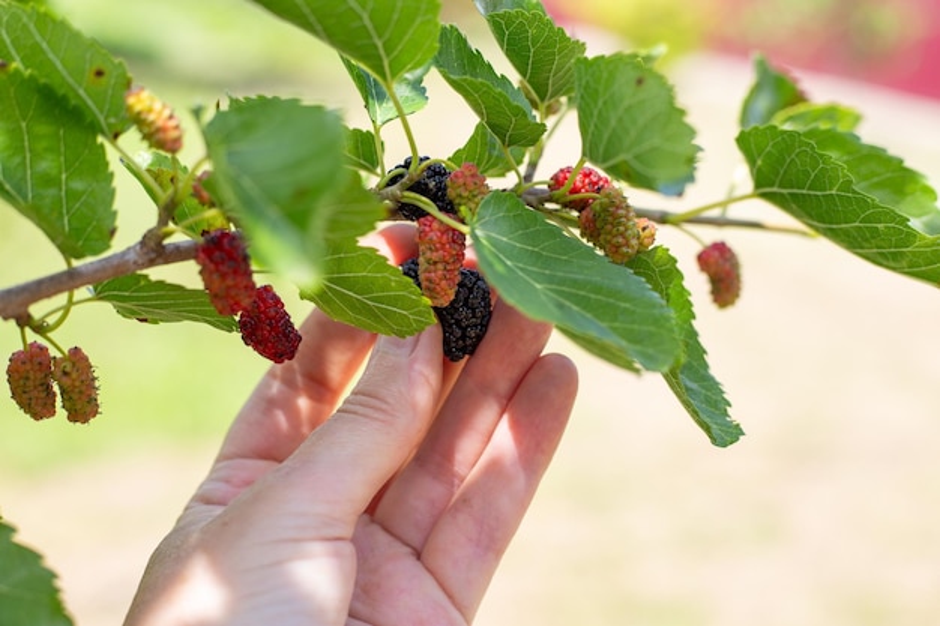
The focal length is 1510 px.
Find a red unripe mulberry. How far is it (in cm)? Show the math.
Pixel: (439, 258)
Edge pixels: (434, 216), (442, 305)
Size in pixels = √((442 − 434)² + (305 − 216)²) = 89 px
Physical size ≈ 2.2 cm
Distance from the camera = focal length × physical size / size in pixels = 1510 × 2.2 / 89 = 37.3 cm
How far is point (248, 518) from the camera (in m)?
0.420
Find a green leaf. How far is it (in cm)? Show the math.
Pixel: (572, 285)
Edge pixels: (476, 219), (677, 358)
Size in pixels = √((677 − 476)² + (358 − 219)²) = 244 px
Physical size ≈ 5.5 cm
Distance from the camera = focal length × physical size / size in pixels = 1510 × 5.5 / 244 = 34.0 cm
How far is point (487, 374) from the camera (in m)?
0.528
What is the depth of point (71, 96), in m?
0.343
